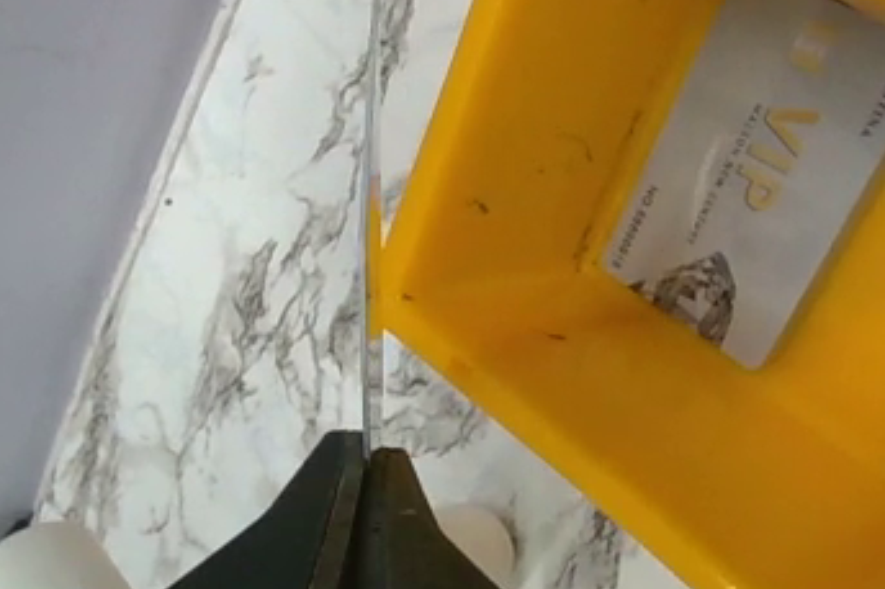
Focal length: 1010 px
Suppose I mirror this picture across its vertical axis. Would the thin pale card at <798, 96> then appear on the right or left?
(A) right
(B) left
Answer: B
Splitting the image down the middle, would the right piece hold more or less of the thin pale card at <798, 96> than the left piece?
(A) more
(B) less
Answer: A
